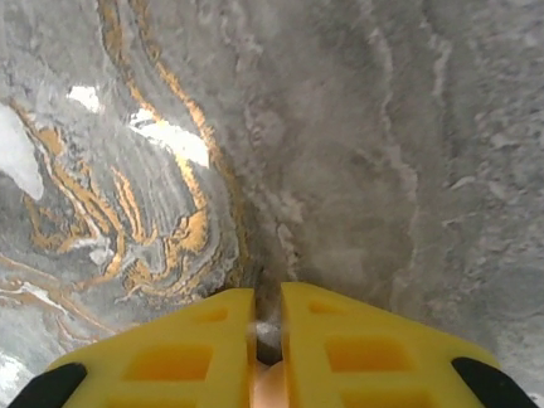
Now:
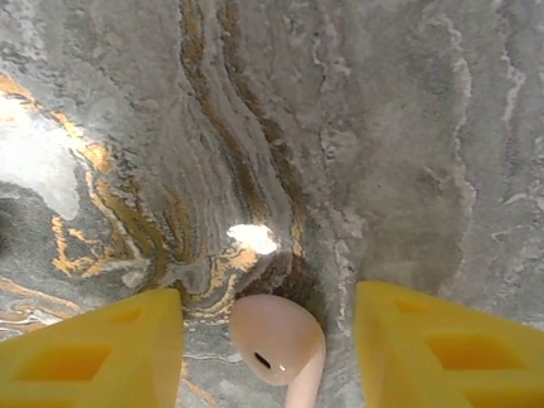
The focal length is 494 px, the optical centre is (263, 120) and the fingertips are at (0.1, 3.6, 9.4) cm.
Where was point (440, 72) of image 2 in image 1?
[355, 45]
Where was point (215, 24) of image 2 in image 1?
[128, 9]
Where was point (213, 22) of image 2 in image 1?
[126, 7]
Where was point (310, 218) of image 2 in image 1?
[248, 201]
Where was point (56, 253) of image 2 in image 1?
[32, 230]
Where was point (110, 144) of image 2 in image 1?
[58, 128]
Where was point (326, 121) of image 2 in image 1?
[247, 101]
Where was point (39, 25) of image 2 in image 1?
out of view
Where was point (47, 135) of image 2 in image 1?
[7, 121]
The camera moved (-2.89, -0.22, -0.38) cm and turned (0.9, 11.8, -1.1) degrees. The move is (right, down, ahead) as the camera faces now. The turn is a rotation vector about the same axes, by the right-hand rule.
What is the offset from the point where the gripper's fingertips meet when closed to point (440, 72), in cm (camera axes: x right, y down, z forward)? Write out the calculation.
Match in image 1: (355, 45)
Lens distortion: small
With the camera's turn undone = (355, 45) rotated by (-0.9, -11.8, 1.1) degrees = (253, 55)
Shift in x = 253 − 440 = -187 px
Pixels from centre = 253 − 263 = -10 px
Depth = (focal length × move right − pixels from centre × move ahead) / shift = (494 × (-2.89) − (-10) × (-0.38)) / (-187) = (-1427.66 − 3.8) / (-187) = -1431.46 / (-187) = 7.7 cm
Right of the camera = (x − centre x) × depth / focal length = (440 − 263) × 7.7 / 494 = 2.8 cm
Down from the camera = (y − centre y) × depth / focal length = (72 − 120) × 7.7 / 494 = -0.7 cm
From the fingertips = (right, down, depth) − fingertips = (2.8, -0.7, 7.7) − (0.1, 3.6, 9.4) = (2.7, -4.3, -1.7) cm
Between the fingers? no
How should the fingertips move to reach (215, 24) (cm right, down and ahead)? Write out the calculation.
Match in image 1: (128, 9)
Lens distortion: small
With the camera's turn undone = (128, 9) rotated by (-0.9, -11.8, 1.1) degrees = (13, 5)
Shift in x = 13 − 215 = -202 px
Pixels from centre = 13 − 263 = -250 px
Depth = (focal length × move right − pixels from centre × move ahead) / shift = (494 × (-2.89) − (-250) × (-0.38)) / (-202) = (-1427.66 − 95) / (-202) = -1522.66 / (-202) = 7.5 cm
Right of the camera = (x − centre x) × depth / focal length = (215 − 263) × 7.5 / 494 = -0.7 cm
Down from the camera = (y − centre y) × depth / focal length = (24 − 120) × 7.5 / 494 = -1.5 cm
From the fingertips = (right, down, depth) − fingertips = (-0.7, -1.5, 7.5) − (0.1, 3.6, 9.4) = (-0.8, -5.1, -1.9) cm
Between the fingers? no
